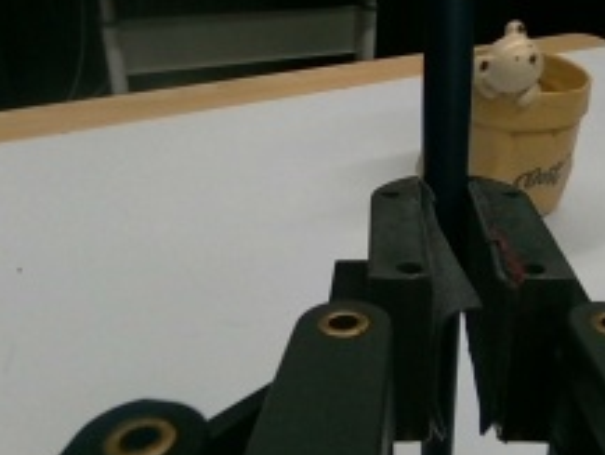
the handle at column 444, row 76 depth from viewpoint: 8.4 centimeters
the spot at pixel column 494, row 87 distance from lens: 26.4 centimeters
depth to the spot at pixel column 202, row 389: 23.0 centimeters
depth at the spot at pixel column 575, row 73: 30.1 centimeters
which nearer the spot at pixel column 572, row 252 or the spot at pixel column 414, row 392: the spot at pixel column 414, row 392
distance from the spot at pixel column 575, row 73 to the spot at pixel column 414, row 392: 28.0 centimeters
